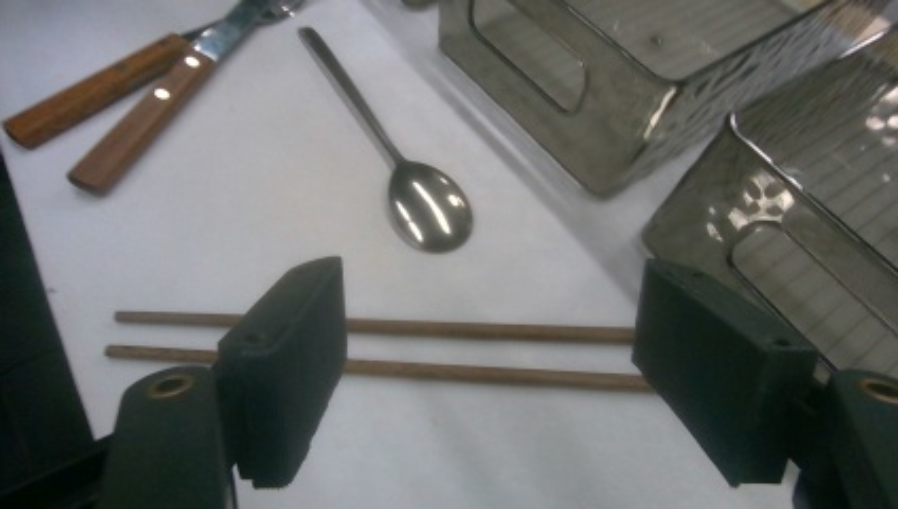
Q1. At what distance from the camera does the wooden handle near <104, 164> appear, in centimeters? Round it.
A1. approx. 22 centimeters

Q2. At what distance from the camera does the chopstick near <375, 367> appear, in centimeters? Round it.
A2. approx. 19 centimeters

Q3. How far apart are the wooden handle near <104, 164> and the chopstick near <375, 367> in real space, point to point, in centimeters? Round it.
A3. approx. 16 centimeters

